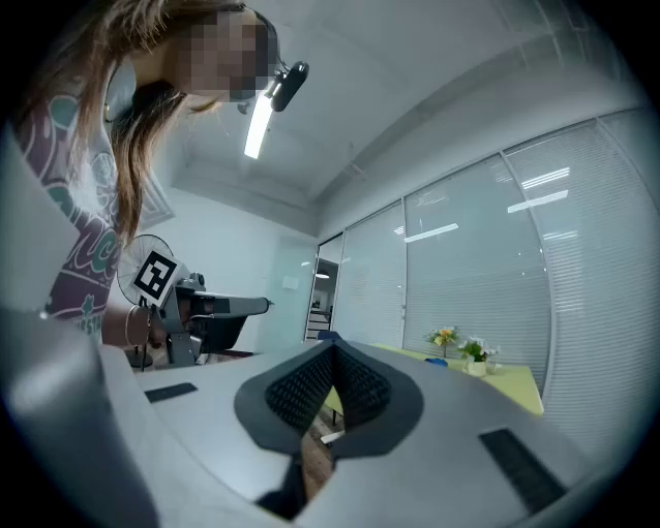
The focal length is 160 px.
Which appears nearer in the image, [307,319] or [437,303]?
[437,303]

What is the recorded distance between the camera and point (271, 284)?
2637 millimetres

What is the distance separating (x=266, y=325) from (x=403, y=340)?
7.118ft

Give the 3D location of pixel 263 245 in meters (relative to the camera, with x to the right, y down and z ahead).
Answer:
(-1.208, -0.336, 2.686)

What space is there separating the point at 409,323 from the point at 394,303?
0.246 metres

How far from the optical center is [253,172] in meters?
2.718

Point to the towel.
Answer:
(439, 362)

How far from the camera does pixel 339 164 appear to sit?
7.901ft

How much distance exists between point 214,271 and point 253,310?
8.748ft

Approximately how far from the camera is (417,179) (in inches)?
58.17

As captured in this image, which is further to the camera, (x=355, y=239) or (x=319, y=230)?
(x=319, y=230)

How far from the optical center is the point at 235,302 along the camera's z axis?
0.563ft

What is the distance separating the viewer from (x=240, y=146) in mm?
2071

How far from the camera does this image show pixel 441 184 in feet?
4.013

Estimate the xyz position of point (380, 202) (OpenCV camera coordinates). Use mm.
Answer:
(669, -833, 1938)

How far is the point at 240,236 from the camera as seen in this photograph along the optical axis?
2.499 m

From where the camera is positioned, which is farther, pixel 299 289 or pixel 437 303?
pixel 299 289

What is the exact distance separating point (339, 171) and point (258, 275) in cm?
230.5
